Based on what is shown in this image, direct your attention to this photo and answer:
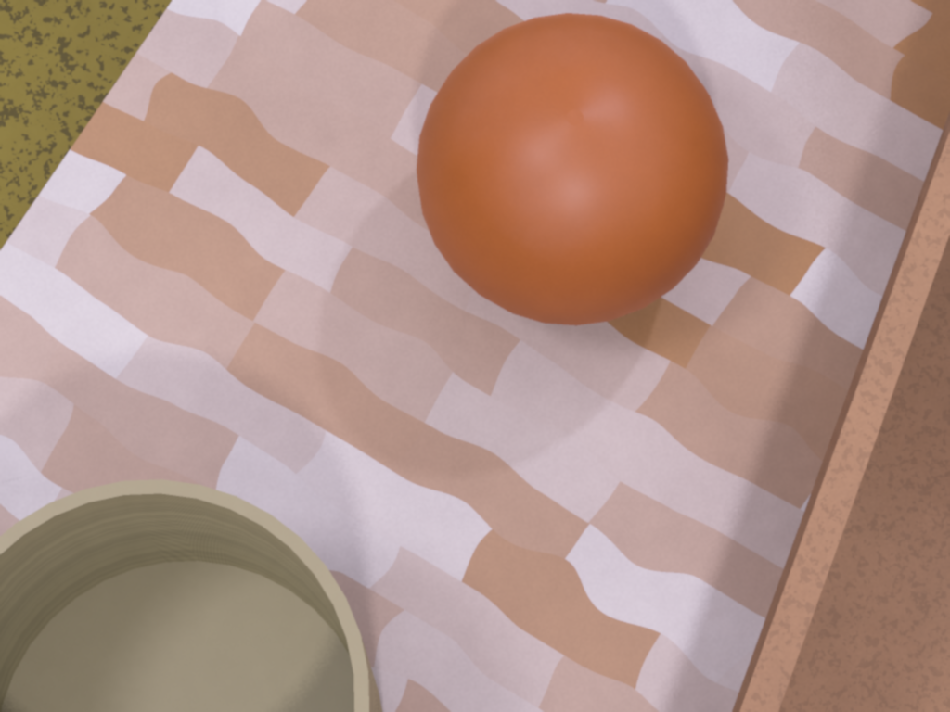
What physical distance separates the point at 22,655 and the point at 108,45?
105.3 centimetres

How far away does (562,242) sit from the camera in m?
0.632

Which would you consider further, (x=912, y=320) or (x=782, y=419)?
(x=782, y=419)

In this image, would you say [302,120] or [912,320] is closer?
[912,320]

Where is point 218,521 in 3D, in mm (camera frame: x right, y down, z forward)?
(-55, 35, 620)

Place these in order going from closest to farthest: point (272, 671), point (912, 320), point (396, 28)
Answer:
point (912, 320) < point (272, 671) < point (396, 28)

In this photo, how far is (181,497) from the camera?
23.71 inches

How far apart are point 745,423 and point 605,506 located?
3.9 cm

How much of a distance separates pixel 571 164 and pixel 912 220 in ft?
0.299

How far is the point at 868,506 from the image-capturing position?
0.675 m

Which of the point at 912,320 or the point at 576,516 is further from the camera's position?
the point at 576,516

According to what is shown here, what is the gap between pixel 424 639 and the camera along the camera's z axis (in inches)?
26.44

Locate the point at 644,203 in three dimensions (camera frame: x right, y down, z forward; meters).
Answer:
(0.037, -0.033, 0.632)

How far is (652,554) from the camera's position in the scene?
67.6cm

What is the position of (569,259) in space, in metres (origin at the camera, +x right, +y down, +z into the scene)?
(0.021, -0.021, 0.635)

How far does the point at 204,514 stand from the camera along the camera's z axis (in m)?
0.616

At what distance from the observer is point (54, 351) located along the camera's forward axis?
69.1 cm

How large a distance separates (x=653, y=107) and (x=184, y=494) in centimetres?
13.3

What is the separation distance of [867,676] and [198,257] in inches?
7.33

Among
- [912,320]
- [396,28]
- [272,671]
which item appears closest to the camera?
[912,320]

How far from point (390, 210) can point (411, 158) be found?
0.014 m

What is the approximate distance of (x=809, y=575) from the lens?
598mm

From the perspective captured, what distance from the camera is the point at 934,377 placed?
0.683 m
